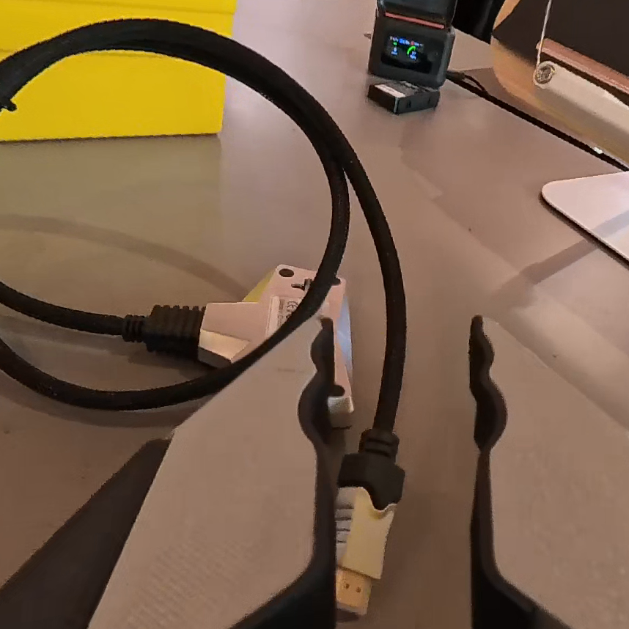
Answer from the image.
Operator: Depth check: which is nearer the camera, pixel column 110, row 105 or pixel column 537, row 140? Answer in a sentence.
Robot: Comparing how far pixel column 110, row 105 and pixel column 537, row 140 are from the camera, the nearer is pixel column 110, row 105.
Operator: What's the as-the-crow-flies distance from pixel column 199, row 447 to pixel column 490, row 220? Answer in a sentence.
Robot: Going straight from pixel column 199, row 447 to pixel column 490, row 220 covers 34.3 cm.
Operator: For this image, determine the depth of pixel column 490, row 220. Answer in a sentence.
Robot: Looking through the camera, pixel column 490, row 220 is about 39.7 cm away.
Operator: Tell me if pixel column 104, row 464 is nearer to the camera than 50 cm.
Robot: yep
